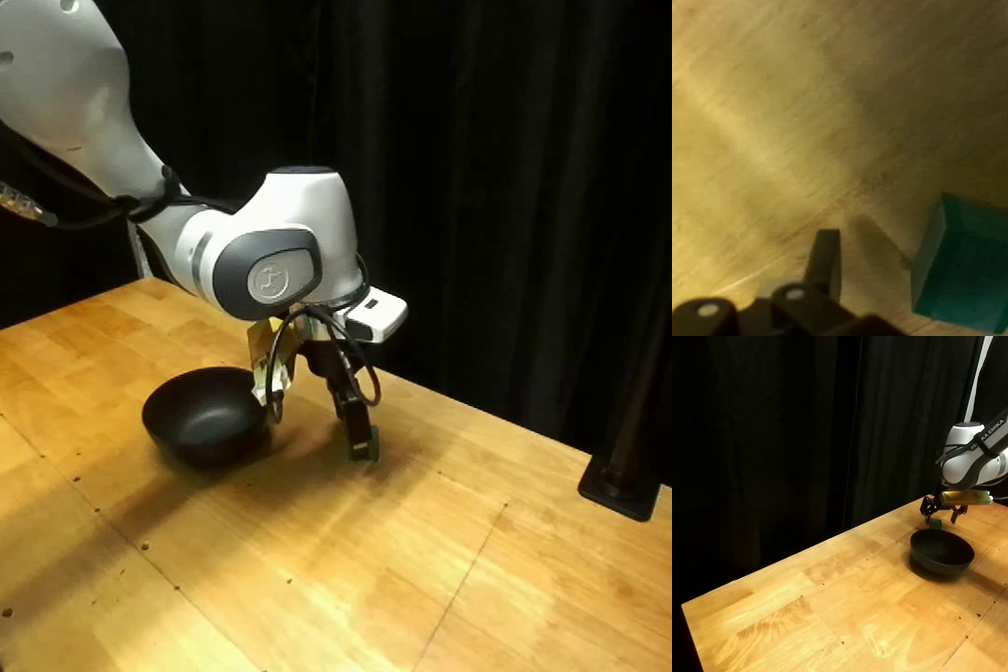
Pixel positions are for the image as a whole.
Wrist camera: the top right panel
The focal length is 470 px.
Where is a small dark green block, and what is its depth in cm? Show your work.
Location: (977, 275)
Endpoints: (961, 325), (994, 207)
Apparent size = √((994 − 961)² + (325 − 207)²) = 123 px
Real size ≈ 4.5 cm
Depth = focal length × real size ÷ apparent size = 470 × 4.5 ÷ 123 = 17.2 cm
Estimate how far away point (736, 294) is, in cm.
21.0
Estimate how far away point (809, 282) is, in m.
0.121
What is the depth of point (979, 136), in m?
0.170
